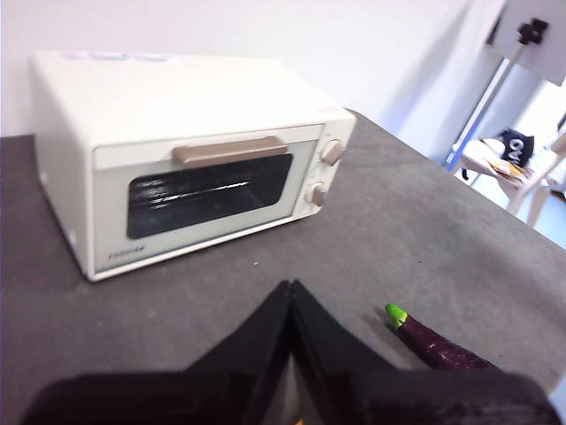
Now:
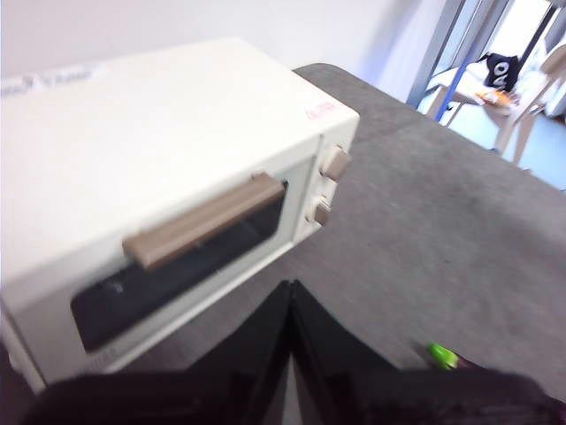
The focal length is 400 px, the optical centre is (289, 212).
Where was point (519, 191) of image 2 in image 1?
[499, 226]
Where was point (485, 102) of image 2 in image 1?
[497, 172]
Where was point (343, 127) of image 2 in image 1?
[342, 123]
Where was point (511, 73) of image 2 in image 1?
[526, 151]
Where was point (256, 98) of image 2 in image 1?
[279, 94]
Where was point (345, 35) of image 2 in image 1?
[369, 88]
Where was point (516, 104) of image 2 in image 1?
[528, 177]
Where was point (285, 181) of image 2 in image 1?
[291, 153]
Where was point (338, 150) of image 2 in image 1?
[336, 142]
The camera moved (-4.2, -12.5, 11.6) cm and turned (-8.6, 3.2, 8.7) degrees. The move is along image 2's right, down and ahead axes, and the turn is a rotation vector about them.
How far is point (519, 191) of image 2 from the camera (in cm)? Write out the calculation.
In image 1: (499, 226)
Lens distortion: small
Corrected for the turn = (499, 226) rotated by (8.6, -3.2, -8.7) degrees = (469, 136)
Shift in y = 136 - 191 = -55 px
Pixels from centre = 136 - 212 = -76 px
Depth = (focal length * move down - pixels from centre * move ahead) / shift = (400 * (-12.5) - (-76) * 11.6) / (-55) = (-5000 - (-881.6)) / (-55) = -4118.4 / (-55) = 74.9 cm
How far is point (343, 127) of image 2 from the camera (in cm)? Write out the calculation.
In image 1: (342, 123)
Lens distortion: small
Corrected for the turn = (342, 123) rotated by (8.6, -3.2, -8.7) degrees = (302, 52)
Shift in y = 52 - 127 = -75 px
Pixels from centre = 52 - 212 = -160 px
Depth = (focal length * move down - pixels from centre * move ahead) / shift = (400 * (-12.5) - (-160) * 11.6) / (-75) = (-5000 - (-1856)) / (-75) = -3144 / (-75) = 41.9 cm
